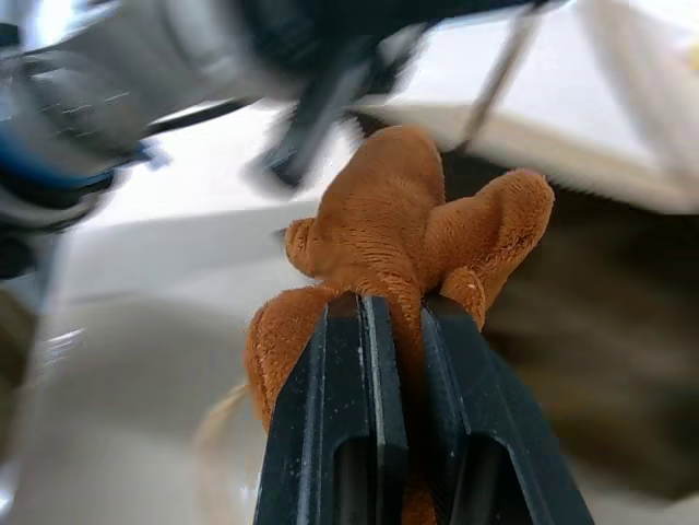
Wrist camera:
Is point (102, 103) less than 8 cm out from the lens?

Nope.

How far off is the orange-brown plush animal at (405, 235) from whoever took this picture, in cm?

10.5 cm from the camera.

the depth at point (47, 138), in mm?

Roughly 168 mm.

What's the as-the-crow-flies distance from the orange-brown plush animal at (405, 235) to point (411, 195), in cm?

1.6 cm

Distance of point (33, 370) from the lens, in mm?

The camera is 274 mm from point (33, 370).

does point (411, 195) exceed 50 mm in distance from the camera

Yep.

